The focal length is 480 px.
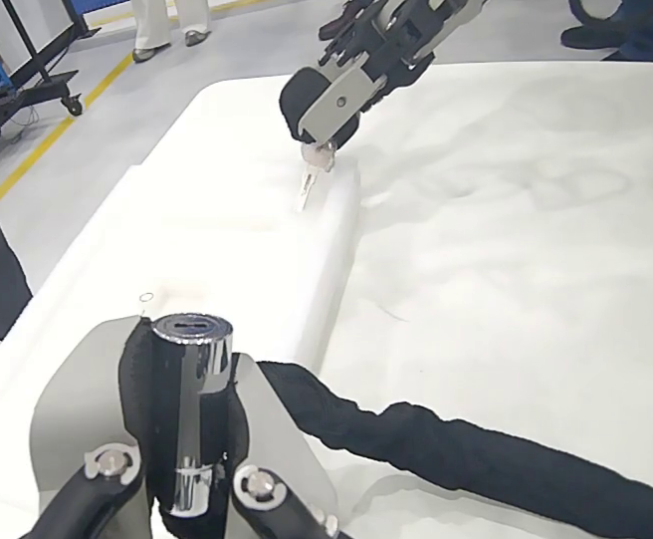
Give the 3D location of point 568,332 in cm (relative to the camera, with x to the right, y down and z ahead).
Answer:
(13.9, 3.8, 31.7)

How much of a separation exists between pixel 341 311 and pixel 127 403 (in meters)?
0.252

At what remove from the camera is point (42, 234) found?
1586mm

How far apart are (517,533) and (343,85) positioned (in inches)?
10.49

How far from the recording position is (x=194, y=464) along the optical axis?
10.4 centimetres

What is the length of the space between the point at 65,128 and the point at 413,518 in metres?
2.534

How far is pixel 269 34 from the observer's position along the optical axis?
8.211 feet

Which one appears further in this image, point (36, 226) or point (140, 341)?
point (36, 226)

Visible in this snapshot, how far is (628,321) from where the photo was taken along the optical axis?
32.1cm

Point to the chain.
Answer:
(583,492)

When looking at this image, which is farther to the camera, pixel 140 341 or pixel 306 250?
pixel 306 250

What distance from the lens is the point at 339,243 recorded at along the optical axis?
1.133ft

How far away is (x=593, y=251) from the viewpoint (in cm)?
36.5

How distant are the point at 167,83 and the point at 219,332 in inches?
98.55

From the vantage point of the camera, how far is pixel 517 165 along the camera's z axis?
442 millimetres

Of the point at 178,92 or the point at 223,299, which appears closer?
the point at 223,299

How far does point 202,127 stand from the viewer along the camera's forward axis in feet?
1.837

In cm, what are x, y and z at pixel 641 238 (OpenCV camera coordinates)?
(20.1, -1.7, 37.1)
